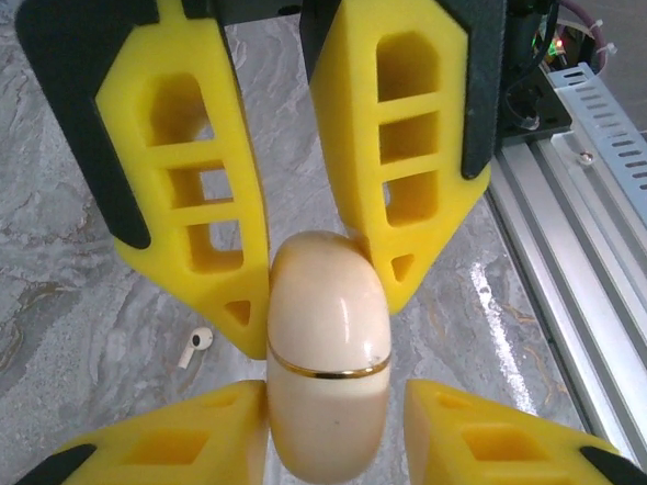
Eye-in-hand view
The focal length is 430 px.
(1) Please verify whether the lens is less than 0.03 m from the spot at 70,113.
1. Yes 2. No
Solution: 2
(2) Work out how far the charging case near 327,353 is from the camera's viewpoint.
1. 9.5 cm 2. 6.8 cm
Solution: 2
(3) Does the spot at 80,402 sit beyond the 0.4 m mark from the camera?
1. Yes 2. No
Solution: 2
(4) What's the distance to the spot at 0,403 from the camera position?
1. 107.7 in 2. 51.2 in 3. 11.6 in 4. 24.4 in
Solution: 3
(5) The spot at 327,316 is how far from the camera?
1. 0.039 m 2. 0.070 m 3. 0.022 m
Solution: 2
